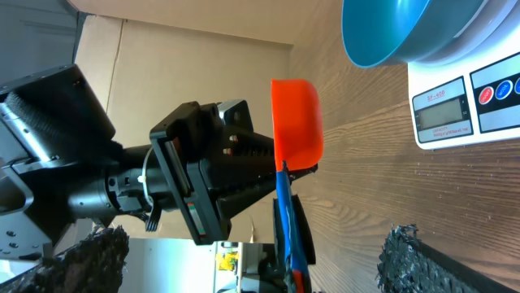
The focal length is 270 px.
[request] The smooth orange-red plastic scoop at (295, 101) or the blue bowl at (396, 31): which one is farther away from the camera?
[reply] blue bowl
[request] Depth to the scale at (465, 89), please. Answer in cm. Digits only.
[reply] 24.4
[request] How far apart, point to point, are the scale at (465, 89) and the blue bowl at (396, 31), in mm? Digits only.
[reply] 107
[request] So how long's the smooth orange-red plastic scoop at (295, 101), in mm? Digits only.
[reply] 55
